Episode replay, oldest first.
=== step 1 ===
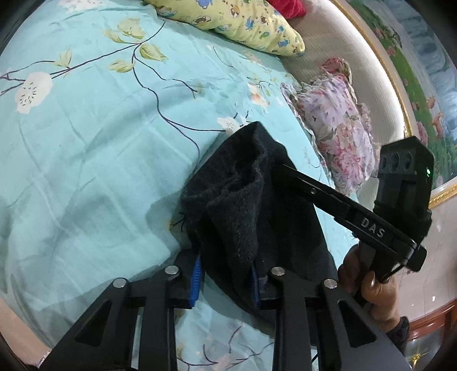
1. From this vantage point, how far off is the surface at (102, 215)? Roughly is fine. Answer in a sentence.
The picture puts the surface at (102, 215) at a depth of 71 mm.
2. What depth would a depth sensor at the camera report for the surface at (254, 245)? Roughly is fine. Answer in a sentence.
From where the picture was taken, the surface at (254, 245) is about 92 mm away.
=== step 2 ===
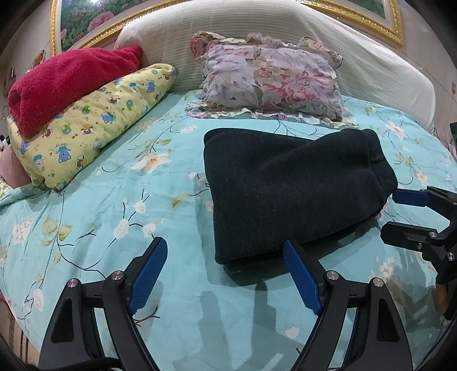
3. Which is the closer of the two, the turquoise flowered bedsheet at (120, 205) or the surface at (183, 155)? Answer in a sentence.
When the turquoise flowered bedsheet at (120, 205) and the surface at (183, 155) are compared by distance to the camera, the closer is the turquoise flowered bedsheet at (120, 205).
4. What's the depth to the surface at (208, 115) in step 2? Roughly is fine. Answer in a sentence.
The range from the camera to the surface at (208, 115) in step 2 is 401 mm.
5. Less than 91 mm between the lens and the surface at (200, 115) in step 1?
No
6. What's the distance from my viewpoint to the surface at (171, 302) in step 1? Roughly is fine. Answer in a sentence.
The surface at (171, 302) in step 1 lies at roughly 63 mm from the camera.
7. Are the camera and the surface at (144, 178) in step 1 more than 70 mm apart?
Yes
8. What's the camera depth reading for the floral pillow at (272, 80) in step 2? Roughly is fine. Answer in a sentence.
Along the camera's viewing axis, the floral pillow at (272, 80) in step 2 is 355 mm out.
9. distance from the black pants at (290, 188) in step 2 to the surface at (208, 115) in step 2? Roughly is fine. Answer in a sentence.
Measured point to point, the black pants at (290, 188) in step 2 and the surface at (208, 115) in step 2 are 325 mm apart.
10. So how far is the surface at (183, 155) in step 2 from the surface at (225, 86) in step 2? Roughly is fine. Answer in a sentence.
As the crow flies, the surface at (183, 155) in step 2 to the surface at (225, 86) in step 2 is 230 mm.
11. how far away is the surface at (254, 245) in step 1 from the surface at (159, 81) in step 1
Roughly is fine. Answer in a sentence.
From the surface at (159, 81) in step 1 to the surface at (254, 245) in step 1 it is 139 mm.
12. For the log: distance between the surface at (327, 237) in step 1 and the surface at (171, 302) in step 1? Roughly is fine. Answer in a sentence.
The estimated distance from the surface at (171, 302) in step 1 to the surface at (327, 237) in step 1 is 365 mm.
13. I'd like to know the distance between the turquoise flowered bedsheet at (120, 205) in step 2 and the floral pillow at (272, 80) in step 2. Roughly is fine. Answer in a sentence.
The real-world distance between the turquoise flowered bedsheet at (120, 205) in step 2 and the floral pillow at (272, 80) in step 2 is approximately 413 mm.
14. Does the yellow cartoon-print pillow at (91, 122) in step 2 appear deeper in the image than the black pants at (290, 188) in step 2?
Yes
